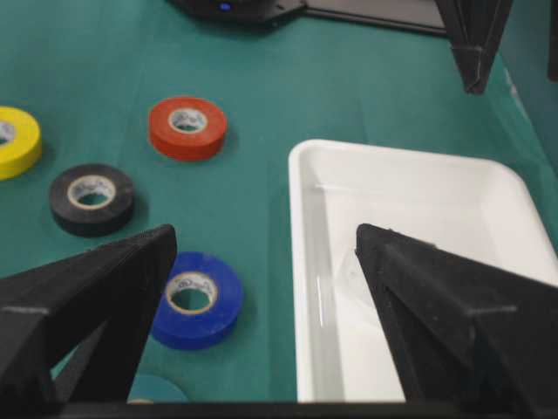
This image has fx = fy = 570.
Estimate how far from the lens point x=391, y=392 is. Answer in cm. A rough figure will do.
39 centimeters from the camera.

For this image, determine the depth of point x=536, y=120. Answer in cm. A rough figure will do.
Estimated at 63 centimeters.

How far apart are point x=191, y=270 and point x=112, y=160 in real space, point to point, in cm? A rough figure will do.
15 centimeters or so.

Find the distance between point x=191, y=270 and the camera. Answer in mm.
Around 413 millimeters.

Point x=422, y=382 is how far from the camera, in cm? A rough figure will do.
Its depth is about 12 centimeters.

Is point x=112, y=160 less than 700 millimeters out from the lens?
yep

